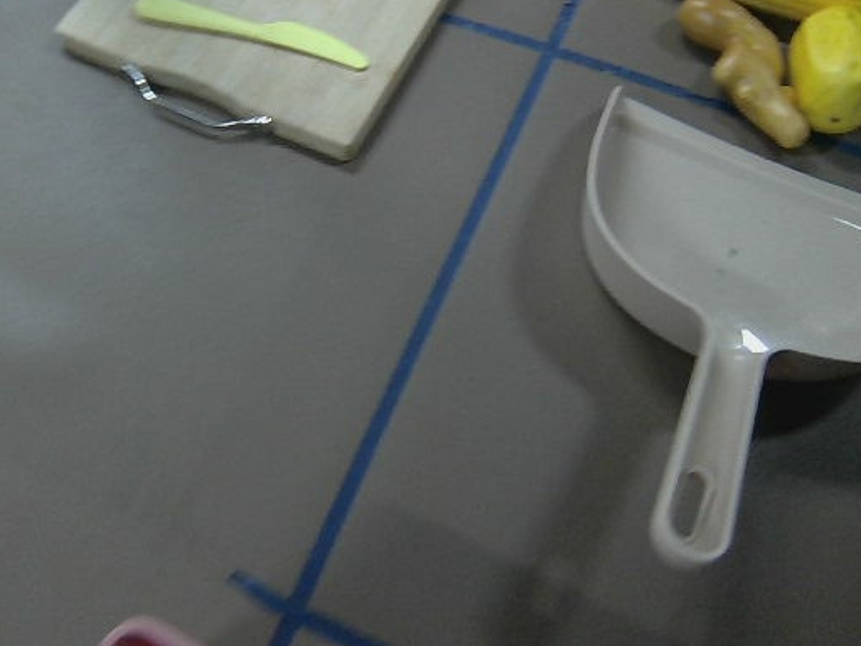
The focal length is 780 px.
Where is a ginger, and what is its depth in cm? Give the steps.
Position in the image: (750, 68)
Edge pixels: (721, 87), (781, 46)
Span in the image = √((781 − 721)² + (87 − 46)²) = 73 px
True span ≈ 5.1 cm
Distance = focal length × true span / span in the image = 780 × 5.1 / 73 = 54.5 cm
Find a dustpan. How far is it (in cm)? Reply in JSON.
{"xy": [750, 262], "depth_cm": 48.9}
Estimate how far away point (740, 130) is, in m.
0.536
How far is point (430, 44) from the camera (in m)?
0.568
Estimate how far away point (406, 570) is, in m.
0.409
